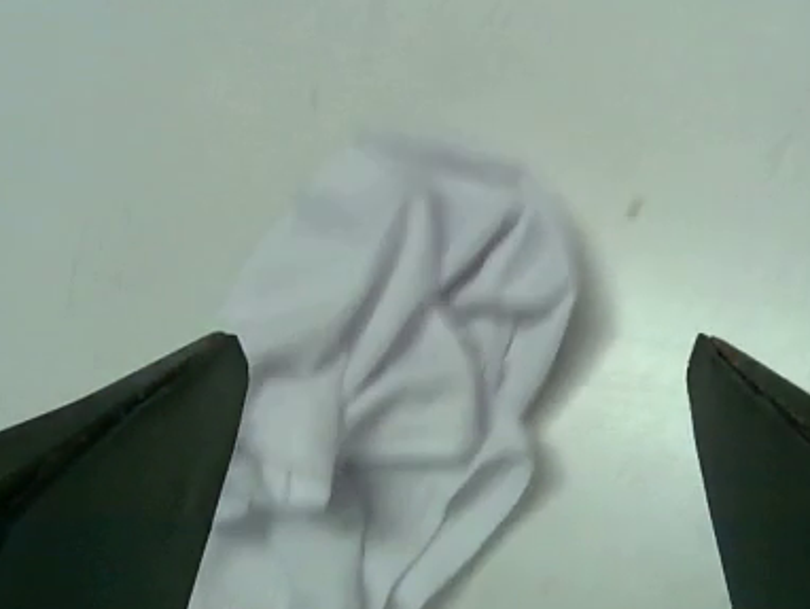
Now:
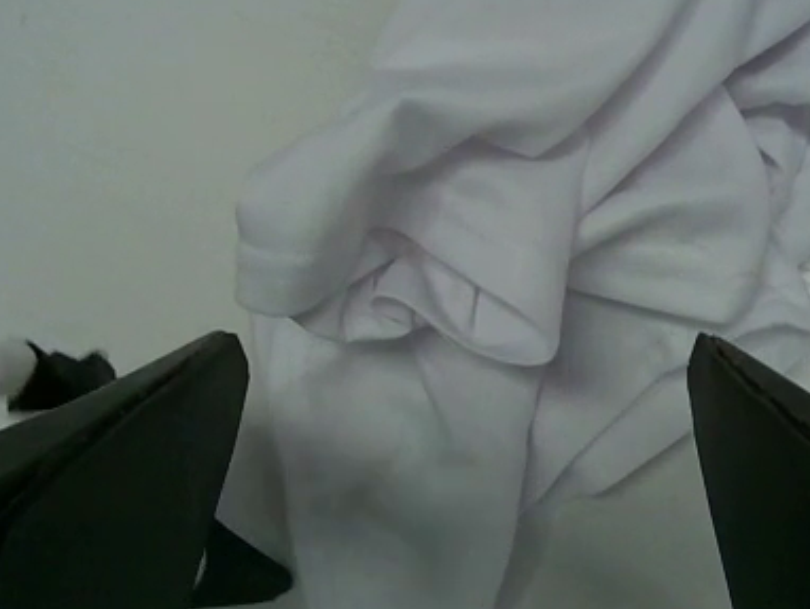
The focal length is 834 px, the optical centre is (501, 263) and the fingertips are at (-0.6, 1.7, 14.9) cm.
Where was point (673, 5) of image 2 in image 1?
[379, 260]
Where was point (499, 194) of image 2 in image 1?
[289, 400]
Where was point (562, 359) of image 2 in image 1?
[372, 516]
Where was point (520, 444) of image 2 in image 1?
[351, 588]
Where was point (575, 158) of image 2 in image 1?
[338, 367]
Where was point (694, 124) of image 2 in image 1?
[414, 331]
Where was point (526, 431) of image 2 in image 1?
[356, 578]
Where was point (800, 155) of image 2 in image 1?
[506, 341]
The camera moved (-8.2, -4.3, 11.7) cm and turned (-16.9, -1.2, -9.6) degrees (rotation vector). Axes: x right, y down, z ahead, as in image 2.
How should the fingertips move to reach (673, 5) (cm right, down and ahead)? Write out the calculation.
Match in image 1: (379, 260)
Lens distortion: small
Corrected for the turn = (379, 260) rotated by (16.9, 1.2, 9.6) degrees = (415, -12)
Shift in x = 415 - 673 = -258 px
Pixels from centre = 415 - 501 = -86 px
Depth = (focal length · move right - pixels from centre · move ahead) / shift = (834 · (-8.2) - (-86) · 11.7) / (-258) = (-6838.8 - (-1006.2)) / (-258) = -5832.6 / (-258) = 22.6 cm
Right of the camera = (x - centre x) · depth / focal length = (673 - 501) · 22.6 / 834 = 4.7 cm
Down from the camera = (y - centre y) · depth / focal length = (5 - 263) · 22.6 / 834 = -7.0 cm
Offset = (right, down, depth) - fingertips = (4.7, -7.0, 22.6) - (-0.6, 1.7, 14.9) = (5.3, -8.7, 7.7) cm
Between the fingers? no
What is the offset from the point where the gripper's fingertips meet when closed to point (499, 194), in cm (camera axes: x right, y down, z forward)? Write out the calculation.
Match in image 1: (289, 400)
Lens distortion: small
Corrected for the turn = (289, 400) rotated by (16.9, 1.2, 9.6) degrees = (308, 117)
Shift in x = 308 - 499 = -191 px
Pixels from centre = 308 - 501 = -193 px
Depth = (focal length · move right - pixels from centre · move ahead) / shift = (834 · (-8.2) - (-193) · 11.7) / (-191) = (-6838.8 - (-2258.1)) / (-191) = -4580.7 / (-191) = 24.0 cm
Right of the camera = (x - centre x) · depth / focal length = (499 - 501) · 24.0 / 834 = -0.1 cm
Down from the camera = (y - centre y) · depth / focal length = (194 - 263) · 24.0 / 834 = -2.0 cm
Offset = (right, down, depth) - fingertips = (-0.1, -2.0, 24.0) - (-0.6, 1.7, 14.9) = (0.5, -3.7, 9.1) cm
Between the fingers? no
